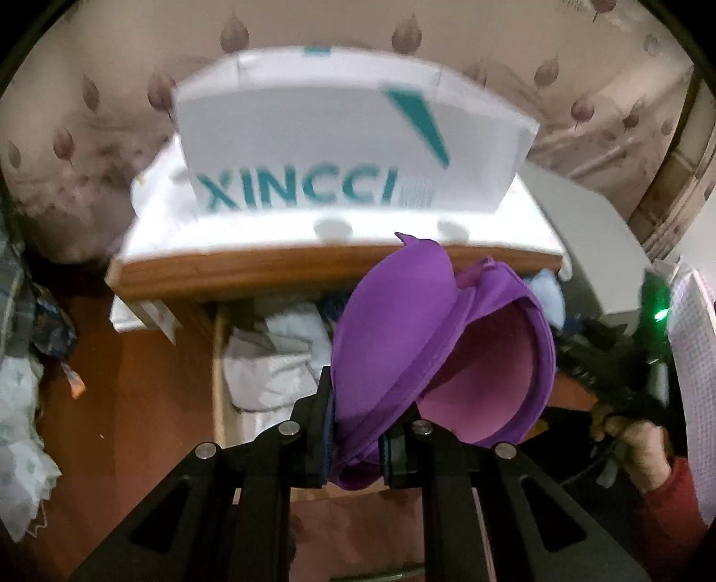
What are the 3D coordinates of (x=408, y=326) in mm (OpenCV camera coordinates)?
(18, 8, 99)

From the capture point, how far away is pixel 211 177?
6.90 inches

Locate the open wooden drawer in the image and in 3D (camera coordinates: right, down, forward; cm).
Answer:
[219, 358], at (-16.7, 6.6, 30.1)

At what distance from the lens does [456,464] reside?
0.062m

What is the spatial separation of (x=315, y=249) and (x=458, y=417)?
15.2 cm

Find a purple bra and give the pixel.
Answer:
(403, 331)

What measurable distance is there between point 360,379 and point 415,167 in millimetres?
177

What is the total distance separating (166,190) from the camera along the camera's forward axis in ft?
0.724

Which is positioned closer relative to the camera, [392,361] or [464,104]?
[392,361]

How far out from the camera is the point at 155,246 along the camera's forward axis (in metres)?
0.183

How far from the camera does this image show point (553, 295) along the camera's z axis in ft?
0.783

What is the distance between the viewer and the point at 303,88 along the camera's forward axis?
0.131 m

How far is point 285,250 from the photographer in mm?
199

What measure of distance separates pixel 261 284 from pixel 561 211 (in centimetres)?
50.6

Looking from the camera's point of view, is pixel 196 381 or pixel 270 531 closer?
pixel 270 531

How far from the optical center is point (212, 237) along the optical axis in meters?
0.195

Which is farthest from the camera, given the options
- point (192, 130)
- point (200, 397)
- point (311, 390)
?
point (200, 397)

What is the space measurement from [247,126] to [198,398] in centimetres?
62.0

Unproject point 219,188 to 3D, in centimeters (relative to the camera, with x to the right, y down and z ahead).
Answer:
(-11.0, -9.3, 18.6)
